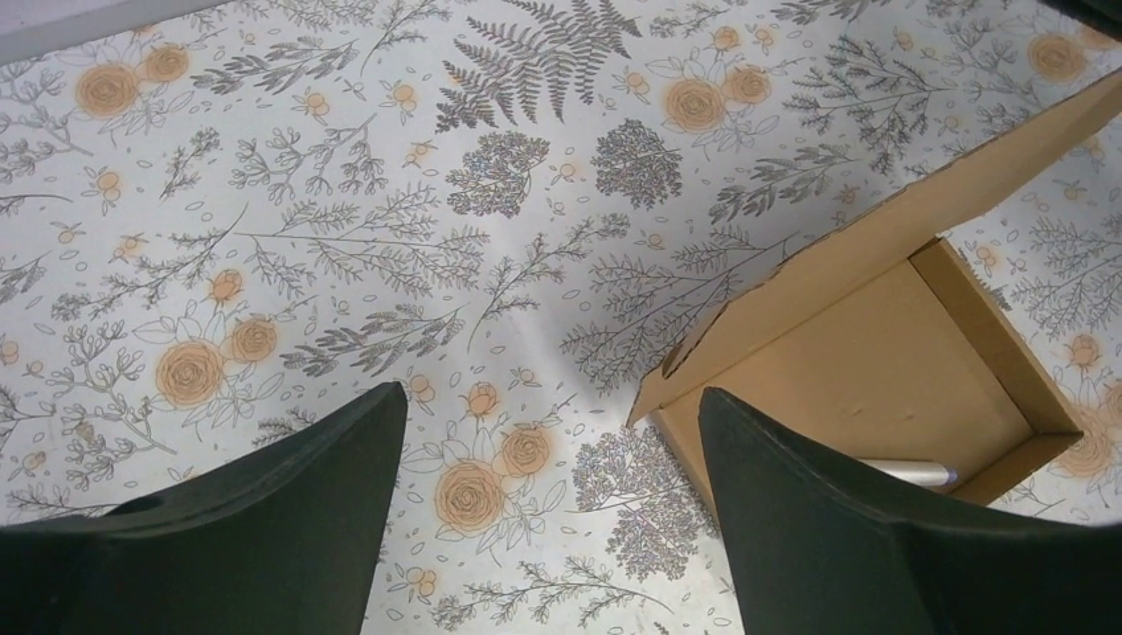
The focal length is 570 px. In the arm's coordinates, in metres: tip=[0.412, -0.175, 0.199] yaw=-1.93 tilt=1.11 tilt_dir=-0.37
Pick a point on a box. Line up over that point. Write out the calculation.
Box: at (871, 347)
Going straight down, the gripper lands at: (548, 432)
Error right in the image ~ 0.198 m
Error up in the image ~ 0.053 m
Image right, in the arm's axes = (cos(yaw), sin(yaw)) = (cos(-1.93), sin(-1.93)) = (-0.352, -0.936)
Image up, in the arm's axes = (-sin(yaw), cos(yaw)) = (0.936, -0.352)
Move = error right * image right + error up * image up = 0.198 * (-0.352, -0.936) + 0.053 * (0.936, -0.352) = (-0.020, -0.204) m
Goal = tip + move = (0.412, -0.175) + (-0.020, -0.204) = (0.392, -0.379) m
Distance to move = sqrt((-0.020)**2 + (-0.204)**2) = 0.205 m
Already lined up (within 0.02 m)? 0.205 >= 0.02, so no
